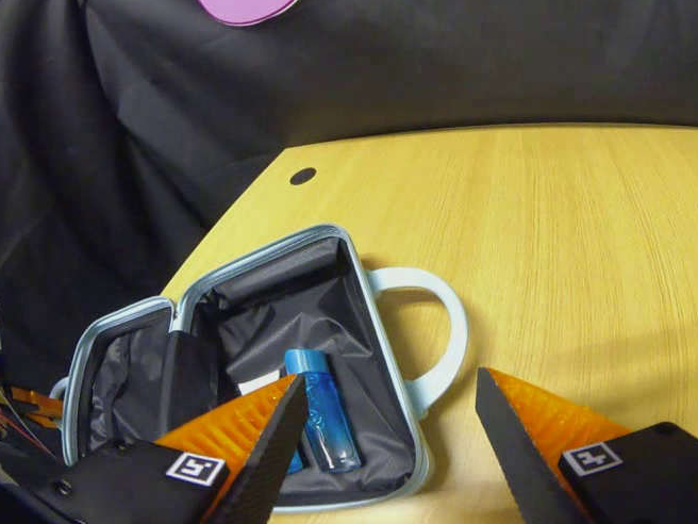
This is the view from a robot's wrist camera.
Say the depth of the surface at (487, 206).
42.4 cm, roughly.
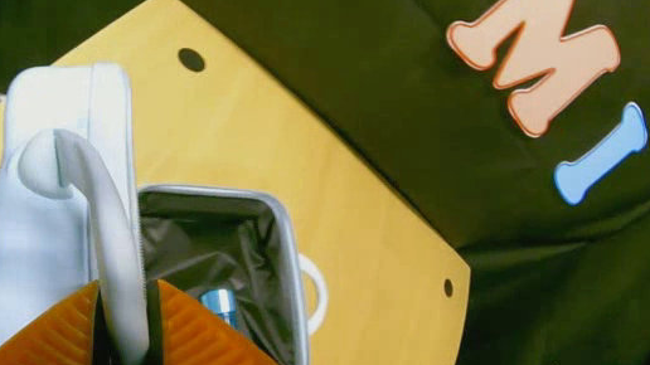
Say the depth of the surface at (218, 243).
50.5 cm, roughly.
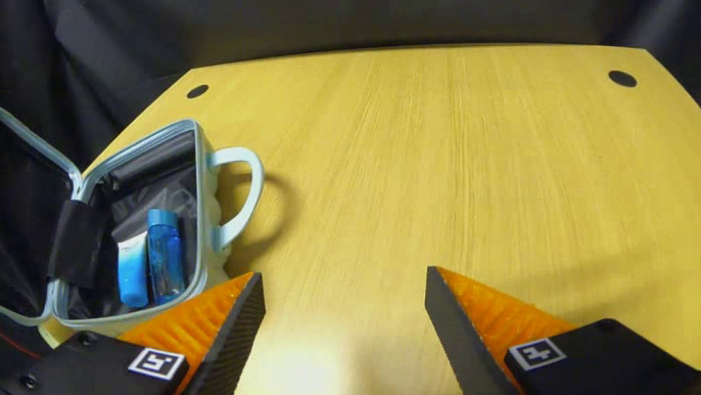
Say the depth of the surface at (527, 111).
42.1 cm, roughly.
